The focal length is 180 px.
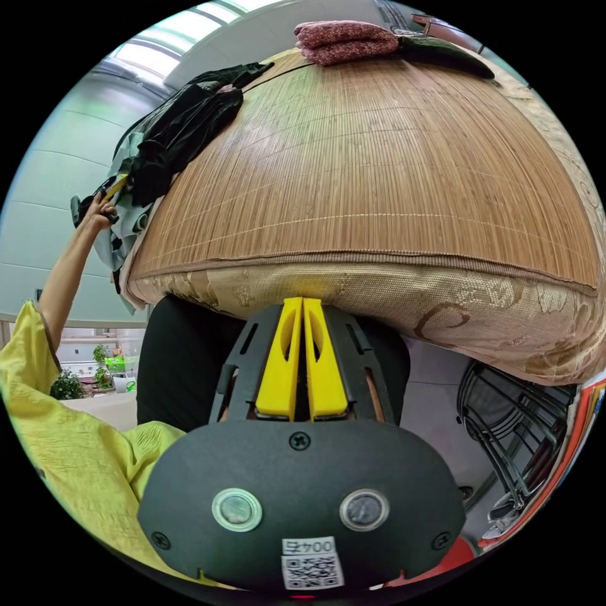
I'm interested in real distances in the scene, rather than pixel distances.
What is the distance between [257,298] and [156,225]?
66.5cm

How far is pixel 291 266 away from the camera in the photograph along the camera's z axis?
0.236m

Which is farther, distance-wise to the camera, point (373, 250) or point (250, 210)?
point (250, 210)

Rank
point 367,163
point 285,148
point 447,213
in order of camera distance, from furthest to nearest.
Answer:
point 285,148, point 367,163, point 447,213

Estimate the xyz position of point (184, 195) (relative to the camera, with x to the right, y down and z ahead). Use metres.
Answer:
(-0.389, -0.368, 0.439)

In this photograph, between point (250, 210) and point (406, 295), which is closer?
point (406, 295)

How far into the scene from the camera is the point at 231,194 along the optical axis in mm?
308

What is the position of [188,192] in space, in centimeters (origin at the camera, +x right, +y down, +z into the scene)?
(-36.1, -36.6, 42.6)

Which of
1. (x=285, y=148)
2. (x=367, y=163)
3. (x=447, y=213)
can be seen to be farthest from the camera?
(x=285, y=148)

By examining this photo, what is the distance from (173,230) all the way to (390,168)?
1.865 ft

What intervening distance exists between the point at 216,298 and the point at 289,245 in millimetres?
191

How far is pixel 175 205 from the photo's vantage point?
46.0cm

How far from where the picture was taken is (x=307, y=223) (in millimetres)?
228

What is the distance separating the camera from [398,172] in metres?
0.174

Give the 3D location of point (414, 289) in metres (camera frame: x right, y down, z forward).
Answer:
(0.126, -0.019, 0.173)

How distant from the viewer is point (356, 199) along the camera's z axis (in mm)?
200

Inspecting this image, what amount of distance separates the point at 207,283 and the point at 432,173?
0.414 meters

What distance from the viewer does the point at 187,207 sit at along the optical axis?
0.407 m

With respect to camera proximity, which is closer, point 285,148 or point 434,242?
point 434,242

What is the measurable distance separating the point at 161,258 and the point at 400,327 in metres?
0.651

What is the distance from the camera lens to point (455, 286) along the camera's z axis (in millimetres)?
147

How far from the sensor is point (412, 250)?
6.62 inches

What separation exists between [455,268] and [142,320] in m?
3.094
